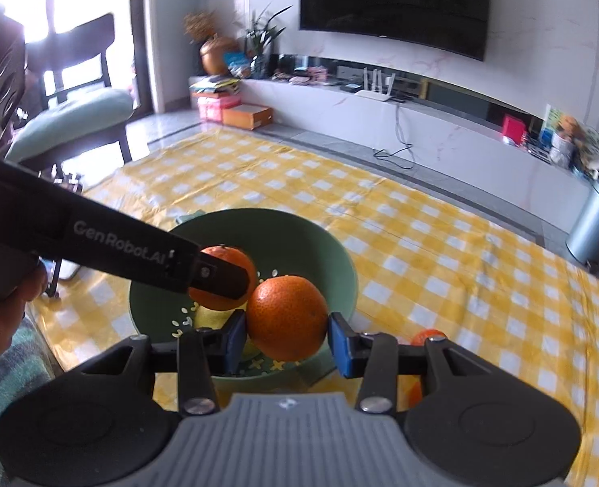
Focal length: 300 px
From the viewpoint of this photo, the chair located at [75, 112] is sixty-eight centimetres away.
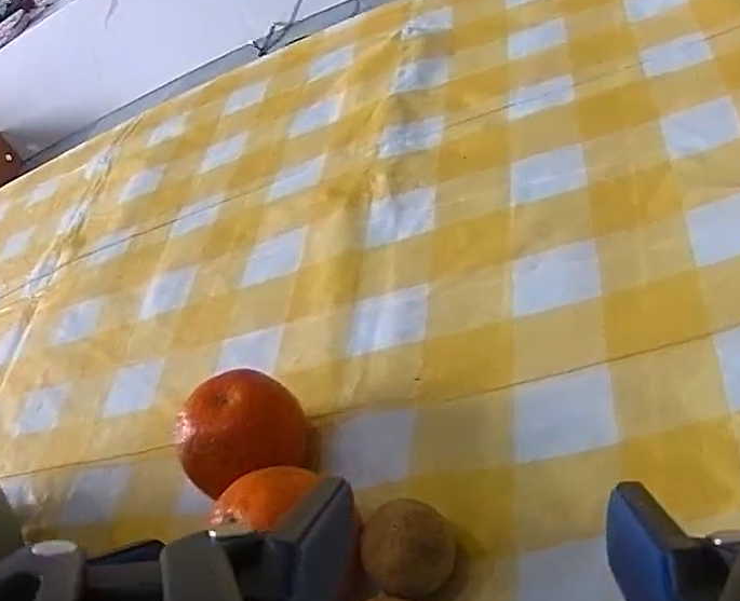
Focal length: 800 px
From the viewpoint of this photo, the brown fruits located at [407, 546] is twenty centimetres away.
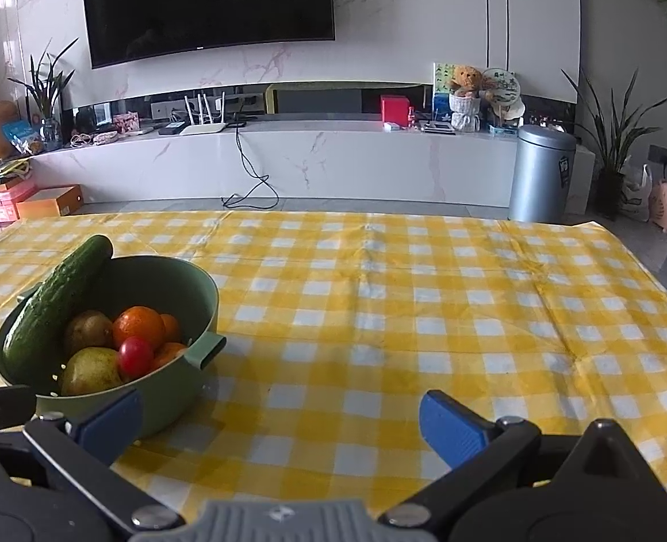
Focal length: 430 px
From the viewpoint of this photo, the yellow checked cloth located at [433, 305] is forty-six centimetres away.
